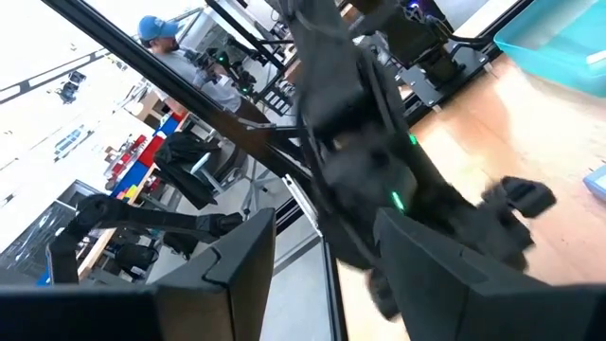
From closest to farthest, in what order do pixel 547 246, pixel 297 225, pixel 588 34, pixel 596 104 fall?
pixel 547 246
pixel 596 104
pixel 588 34
pixel 297 225

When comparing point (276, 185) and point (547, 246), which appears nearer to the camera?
point (547, 246)

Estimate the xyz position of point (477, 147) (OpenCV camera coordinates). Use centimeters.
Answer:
(26.6, -3.2, 46.2)

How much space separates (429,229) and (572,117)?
16.81 inches

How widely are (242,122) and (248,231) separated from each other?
1.795 ft

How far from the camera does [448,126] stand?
0.538 meters

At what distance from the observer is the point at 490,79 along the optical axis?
526 millimetres

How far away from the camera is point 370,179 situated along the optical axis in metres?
0.188

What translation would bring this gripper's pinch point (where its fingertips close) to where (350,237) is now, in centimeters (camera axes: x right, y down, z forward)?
(2.2, 2.7, 9.5)

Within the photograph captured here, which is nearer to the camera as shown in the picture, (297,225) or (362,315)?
(362,315)

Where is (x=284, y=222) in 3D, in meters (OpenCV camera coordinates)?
(-0.042, 0.132, 0.760)

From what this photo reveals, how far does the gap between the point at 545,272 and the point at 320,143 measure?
285 millimetres

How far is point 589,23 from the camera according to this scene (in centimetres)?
44.0

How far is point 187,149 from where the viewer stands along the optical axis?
2852 millimetres

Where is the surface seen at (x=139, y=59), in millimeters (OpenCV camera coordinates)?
(-281, -190, 530)

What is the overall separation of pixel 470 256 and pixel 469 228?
0.156 metres

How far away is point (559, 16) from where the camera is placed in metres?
0.482

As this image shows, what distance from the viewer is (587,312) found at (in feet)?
0.121

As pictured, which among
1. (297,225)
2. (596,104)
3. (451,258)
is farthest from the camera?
(297,225)

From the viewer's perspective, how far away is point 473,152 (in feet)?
1.516

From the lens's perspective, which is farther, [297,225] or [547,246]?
[297,225]

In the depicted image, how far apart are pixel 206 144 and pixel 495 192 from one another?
114.41 inches

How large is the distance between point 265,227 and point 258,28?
8.666ft

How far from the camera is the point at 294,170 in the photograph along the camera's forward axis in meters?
0.674

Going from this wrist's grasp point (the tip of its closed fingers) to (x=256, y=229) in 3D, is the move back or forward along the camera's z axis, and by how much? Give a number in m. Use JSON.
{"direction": "back", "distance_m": 0.024}

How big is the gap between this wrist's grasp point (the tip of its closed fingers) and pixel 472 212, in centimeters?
15.2

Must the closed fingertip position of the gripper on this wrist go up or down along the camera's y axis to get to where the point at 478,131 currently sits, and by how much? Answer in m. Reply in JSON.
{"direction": "up", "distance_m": 0.077}
